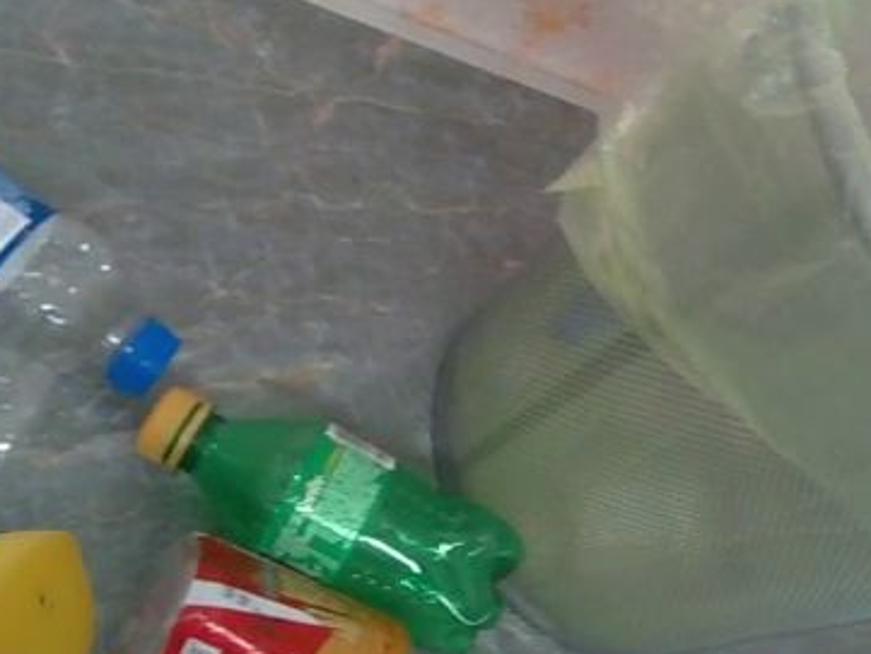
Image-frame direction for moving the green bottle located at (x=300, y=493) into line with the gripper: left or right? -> right
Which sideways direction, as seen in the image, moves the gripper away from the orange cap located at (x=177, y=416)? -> right
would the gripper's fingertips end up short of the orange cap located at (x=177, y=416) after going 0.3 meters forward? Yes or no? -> No.
